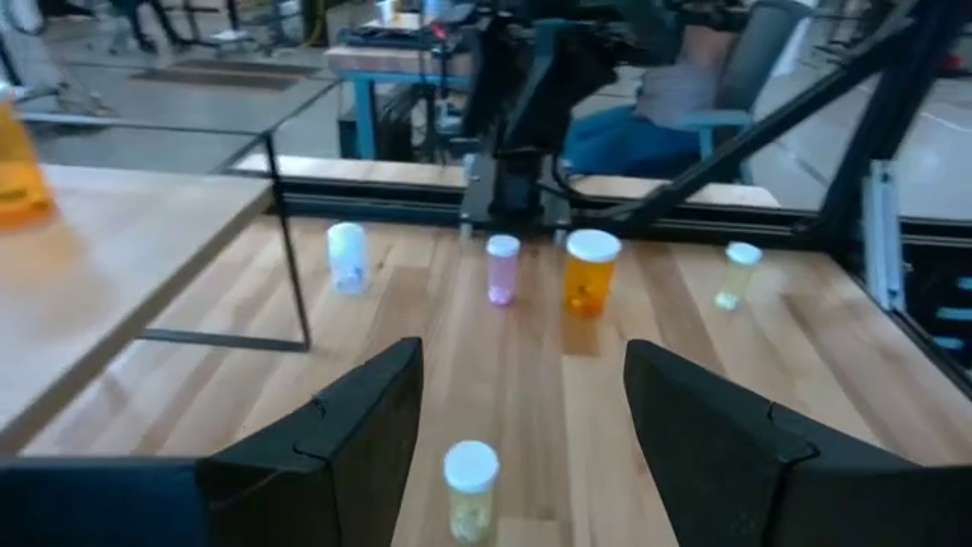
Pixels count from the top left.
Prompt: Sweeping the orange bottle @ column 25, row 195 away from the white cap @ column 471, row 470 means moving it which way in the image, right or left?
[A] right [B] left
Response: B

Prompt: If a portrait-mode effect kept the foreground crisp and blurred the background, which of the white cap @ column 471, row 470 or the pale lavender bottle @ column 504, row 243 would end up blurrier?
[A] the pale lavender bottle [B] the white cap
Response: A

